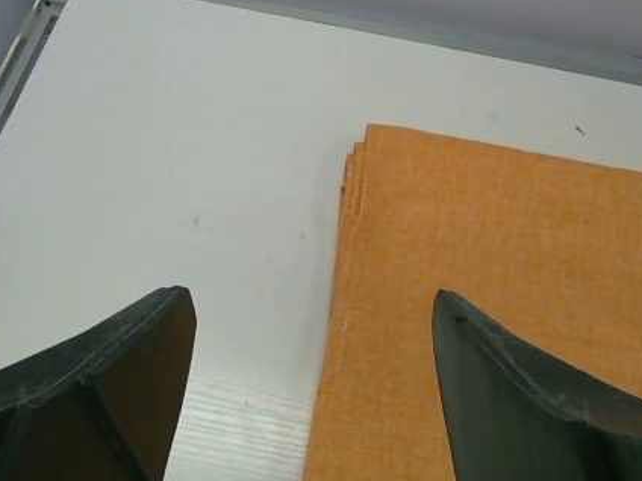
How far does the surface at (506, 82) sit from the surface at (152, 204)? 361 mm
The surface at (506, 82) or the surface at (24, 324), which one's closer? the surface at (24, 324)
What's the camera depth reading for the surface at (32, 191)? 513 mm
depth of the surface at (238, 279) 488 mm
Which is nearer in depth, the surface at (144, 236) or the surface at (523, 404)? the surface at (523, 404)
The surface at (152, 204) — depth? 512 mm
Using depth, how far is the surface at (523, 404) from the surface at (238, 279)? 421 mm
